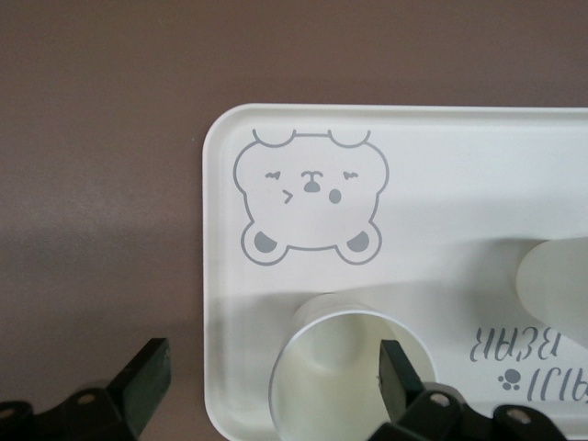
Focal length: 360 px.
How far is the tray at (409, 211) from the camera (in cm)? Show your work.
Actual size ≈ 21.1 cm
Edge pixels: (204, 272), (515, 272)
Size in pixels = 515 - 204 = 311 px
Distance from the camera = focal length * actual size / size in pixels = 360 * 21.1 / 311 = 24.4 cm
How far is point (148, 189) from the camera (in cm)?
23.8
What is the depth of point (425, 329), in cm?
24.2
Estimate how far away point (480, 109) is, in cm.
23.0
